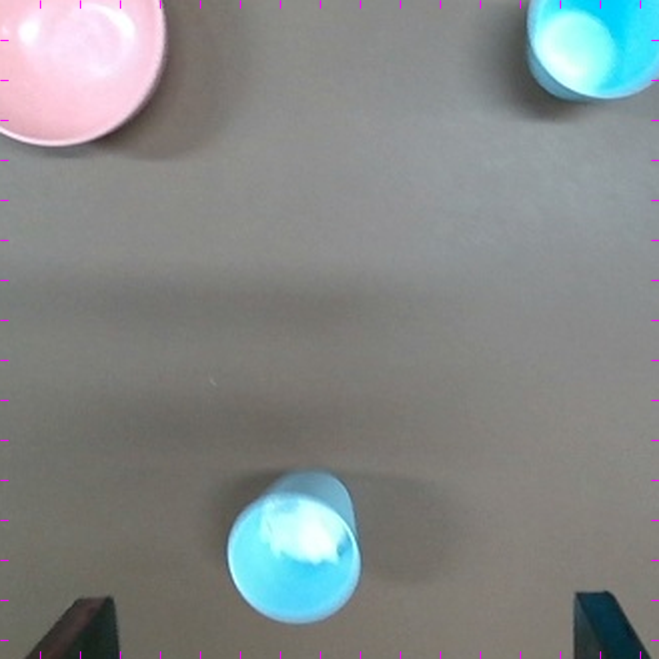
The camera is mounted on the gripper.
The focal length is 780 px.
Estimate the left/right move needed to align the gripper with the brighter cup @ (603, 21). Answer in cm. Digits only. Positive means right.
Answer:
+14.0
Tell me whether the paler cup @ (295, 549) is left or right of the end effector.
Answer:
left
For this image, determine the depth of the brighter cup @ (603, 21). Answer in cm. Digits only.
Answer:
47.4
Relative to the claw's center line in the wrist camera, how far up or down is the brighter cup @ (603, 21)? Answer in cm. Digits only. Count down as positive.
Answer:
-20.7
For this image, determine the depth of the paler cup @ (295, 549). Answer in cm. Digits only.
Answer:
50.3
